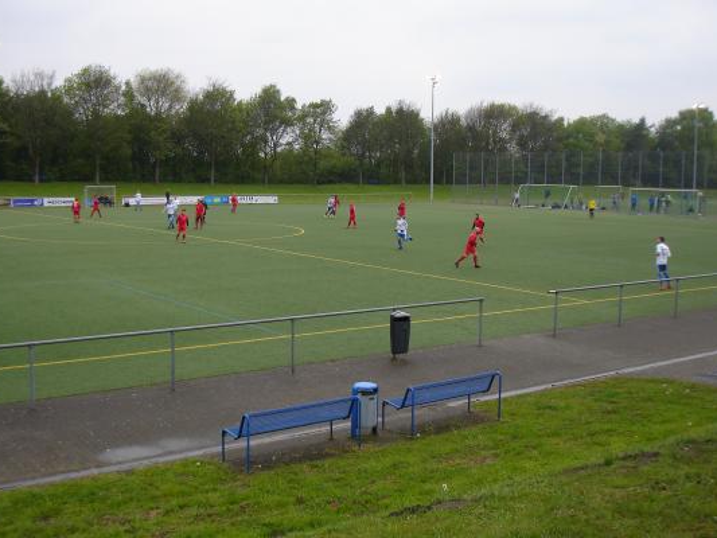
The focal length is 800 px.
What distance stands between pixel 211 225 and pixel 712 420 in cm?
4176

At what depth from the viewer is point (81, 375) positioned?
46.5 feet

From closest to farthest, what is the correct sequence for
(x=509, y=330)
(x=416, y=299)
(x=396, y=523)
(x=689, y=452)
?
(x=396, y=523), (x=689, y=452), (x=509, y=330), (x=416, y=299)

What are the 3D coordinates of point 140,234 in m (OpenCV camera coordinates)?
(-11.75, -1.85, 42.86)

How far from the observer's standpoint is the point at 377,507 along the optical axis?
27.4 ft

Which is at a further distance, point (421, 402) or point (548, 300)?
point (548, 300)

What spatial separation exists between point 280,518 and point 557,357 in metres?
9.71

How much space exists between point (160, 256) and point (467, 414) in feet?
74.6

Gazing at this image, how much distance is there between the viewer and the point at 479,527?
706 centimetres

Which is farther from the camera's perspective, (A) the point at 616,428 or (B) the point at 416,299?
(B) the point at 416,299

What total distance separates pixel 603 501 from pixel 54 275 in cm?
2310

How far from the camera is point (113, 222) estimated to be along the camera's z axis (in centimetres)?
5220

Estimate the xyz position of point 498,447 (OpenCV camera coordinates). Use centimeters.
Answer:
(186, 237, 1065)

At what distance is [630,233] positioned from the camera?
162 ft

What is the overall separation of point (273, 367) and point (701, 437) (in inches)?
302

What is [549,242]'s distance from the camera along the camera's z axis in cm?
4194

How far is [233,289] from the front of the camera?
2421 centimetres

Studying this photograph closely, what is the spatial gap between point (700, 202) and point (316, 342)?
210 ft

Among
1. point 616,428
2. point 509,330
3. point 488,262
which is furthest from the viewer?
point 488,262

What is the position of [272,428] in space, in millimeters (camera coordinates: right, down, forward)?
(-1083, 2005, 10034)

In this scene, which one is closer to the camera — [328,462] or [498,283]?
[328,462]

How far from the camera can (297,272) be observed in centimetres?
2827

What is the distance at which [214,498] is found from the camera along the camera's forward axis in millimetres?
8680
